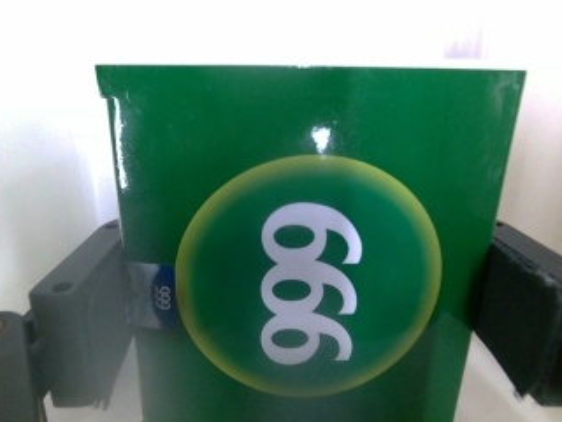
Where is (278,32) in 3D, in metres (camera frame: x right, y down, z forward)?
(-0.001, -0.066, 0.140)

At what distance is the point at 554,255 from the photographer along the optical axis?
0.248 ft

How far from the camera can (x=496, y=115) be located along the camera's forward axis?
70mm

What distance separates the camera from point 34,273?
174mm

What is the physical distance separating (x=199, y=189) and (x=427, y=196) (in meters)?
0.043

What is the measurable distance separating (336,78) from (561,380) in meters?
0.065

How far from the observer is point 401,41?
14.0 cm

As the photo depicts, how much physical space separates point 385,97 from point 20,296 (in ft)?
0.626

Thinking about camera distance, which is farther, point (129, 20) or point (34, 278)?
point (34, 278)

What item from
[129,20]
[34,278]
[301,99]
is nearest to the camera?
[301,99]

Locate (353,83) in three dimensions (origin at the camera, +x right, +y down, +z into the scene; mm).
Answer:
(13, -22, 67)

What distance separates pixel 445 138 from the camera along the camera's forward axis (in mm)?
70

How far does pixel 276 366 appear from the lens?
0.082 m

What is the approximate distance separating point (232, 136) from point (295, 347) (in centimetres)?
4.5

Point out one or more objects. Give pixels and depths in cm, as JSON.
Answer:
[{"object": "green box", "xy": [304, 255], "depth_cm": 7.5}]

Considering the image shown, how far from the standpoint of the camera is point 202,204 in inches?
2.87

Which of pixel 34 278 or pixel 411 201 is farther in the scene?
pixel 34 278

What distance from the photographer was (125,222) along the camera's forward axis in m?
0.075
